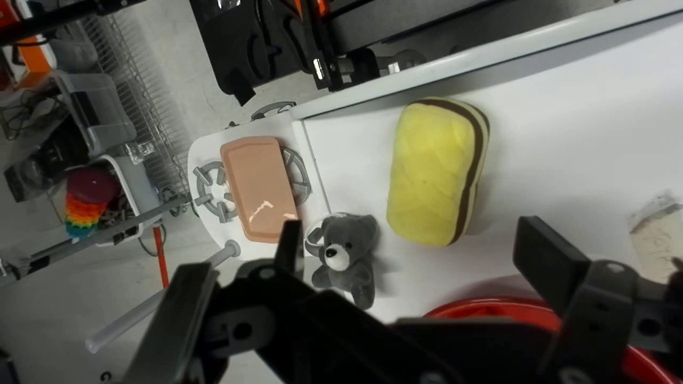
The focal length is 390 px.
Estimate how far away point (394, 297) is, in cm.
31.0
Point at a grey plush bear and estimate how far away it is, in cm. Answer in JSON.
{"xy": [349, 232], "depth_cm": 27.9}
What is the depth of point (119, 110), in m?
1.348
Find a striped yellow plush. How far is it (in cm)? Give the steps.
Location: (442, 129)
Edge pixels: (419, 242), (449, 99)
Size in pixels = √((449 - 419)² + (242 - 99)²) = 146 px
Actual size ≈ 8.4 cm
Depth = focal length · actual size / size in pixels = 390 · 8.4 / 146 = 22.4 cm
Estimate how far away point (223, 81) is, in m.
0.469
